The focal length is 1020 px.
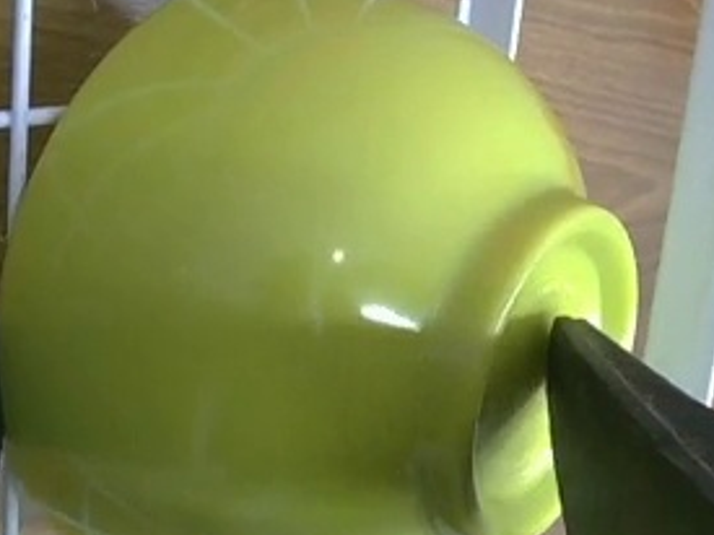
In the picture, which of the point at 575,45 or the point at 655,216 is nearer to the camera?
the point at 575,45

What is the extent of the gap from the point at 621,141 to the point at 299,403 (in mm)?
301

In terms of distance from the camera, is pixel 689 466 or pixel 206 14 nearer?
pixel 689 466

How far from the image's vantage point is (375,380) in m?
0.12

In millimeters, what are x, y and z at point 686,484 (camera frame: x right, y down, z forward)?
(28, 18, 88)

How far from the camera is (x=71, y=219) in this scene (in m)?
0.13

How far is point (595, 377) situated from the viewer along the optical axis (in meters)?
0.12

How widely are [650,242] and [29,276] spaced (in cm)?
35.6

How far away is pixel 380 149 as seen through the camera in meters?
0.12

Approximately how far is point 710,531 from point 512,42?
143 millimetres

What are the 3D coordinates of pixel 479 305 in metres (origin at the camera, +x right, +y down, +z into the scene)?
(0.015, 0.005, 0.126)

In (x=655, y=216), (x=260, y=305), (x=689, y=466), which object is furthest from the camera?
(x=655, y=216)

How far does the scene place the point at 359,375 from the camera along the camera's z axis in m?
0.12

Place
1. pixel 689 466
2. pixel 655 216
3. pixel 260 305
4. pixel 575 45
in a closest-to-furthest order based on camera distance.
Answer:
1. pixel 689 466
2. pixel 260 305
3. pixel 575 45
4. pixel 655 216

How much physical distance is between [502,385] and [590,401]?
0.048 feet

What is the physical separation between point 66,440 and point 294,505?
1.21 inches

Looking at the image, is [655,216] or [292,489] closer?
[292,489]

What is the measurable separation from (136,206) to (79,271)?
11 mm

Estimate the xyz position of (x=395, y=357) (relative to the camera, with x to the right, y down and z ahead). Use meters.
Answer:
(0.005, 0.011, 0.124)

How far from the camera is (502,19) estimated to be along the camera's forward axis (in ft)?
0.69

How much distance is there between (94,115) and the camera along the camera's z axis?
12.9 cm

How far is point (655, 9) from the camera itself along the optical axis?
390 mm

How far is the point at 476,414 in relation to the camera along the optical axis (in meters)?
0.12
